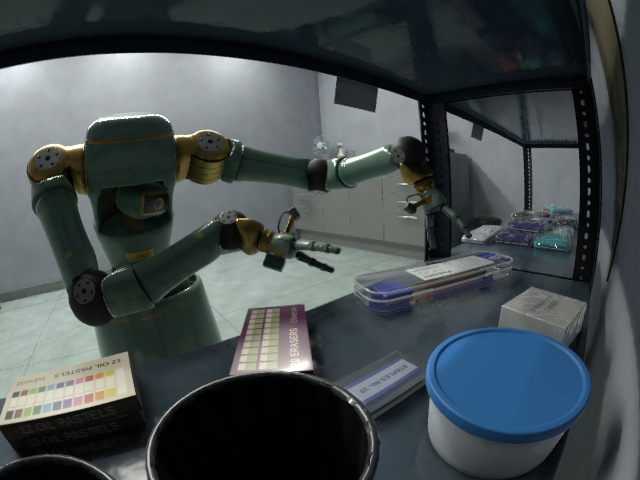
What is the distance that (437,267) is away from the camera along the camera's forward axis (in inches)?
18.77

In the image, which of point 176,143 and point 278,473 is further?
point 176,143

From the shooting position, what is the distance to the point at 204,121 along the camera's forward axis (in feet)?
9.23

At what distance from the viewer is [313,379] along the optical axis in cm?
13.0

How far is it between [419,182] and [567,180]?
216.1cm

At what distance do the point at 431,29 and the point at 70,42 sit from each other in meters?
0.43

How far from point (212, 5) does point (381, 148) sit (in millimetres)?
390

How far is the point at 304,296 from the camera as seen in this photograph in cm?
182.3

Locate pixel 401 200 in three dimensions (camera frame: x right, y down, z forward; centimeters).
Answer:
(67.8, -32.9, 235.0)

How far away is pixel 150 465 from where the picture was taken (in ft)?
0.23

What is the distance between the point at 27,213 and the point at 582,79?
3.52 m

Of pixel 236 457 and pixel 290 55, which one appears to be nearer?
pixel 236 457

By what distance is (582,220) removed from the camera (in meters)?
0.39

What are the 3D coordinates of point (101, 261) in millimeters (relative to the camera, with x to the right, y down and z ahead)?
(-2139, 210, 2297)

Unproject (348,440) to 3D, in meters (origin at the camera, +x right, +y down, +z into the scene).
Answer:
(0.014, 0.096, 0.117)

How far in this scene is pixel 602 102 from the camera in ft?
1.36

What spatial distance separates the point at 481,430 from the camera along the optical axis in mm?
120

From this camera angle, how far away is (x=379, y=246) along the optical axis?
8.912 ft

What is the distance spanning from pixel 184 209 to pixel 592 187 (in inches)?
122.75

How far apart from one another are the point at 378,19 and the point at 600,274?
77.8cm

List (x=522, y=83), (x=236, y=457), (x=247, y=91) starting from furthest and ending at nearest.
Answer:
(x=247, y=91)
(x=522, y=83)
(x=236, y=457)

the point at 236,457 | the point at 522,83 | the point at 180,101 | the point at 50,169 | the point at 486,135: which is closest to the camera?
the point at 236,457
